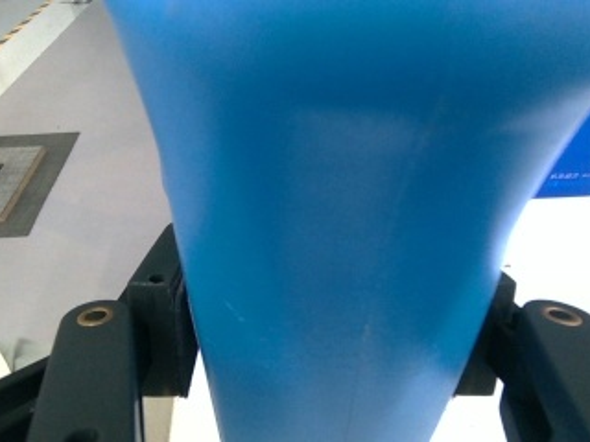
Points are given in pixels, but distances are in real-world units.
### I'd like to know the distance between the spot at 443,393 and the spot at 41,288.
I'd say 35.5 in.

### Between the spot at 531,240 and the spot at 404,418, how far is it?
Somewhere around 13.2 in.

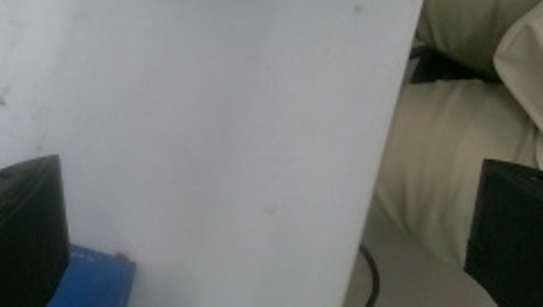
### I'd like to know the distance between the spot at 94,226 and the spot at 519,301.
I'd say 10.9 in.

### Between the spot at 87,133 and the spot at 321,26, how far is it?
Somewhere around 6.7 in.

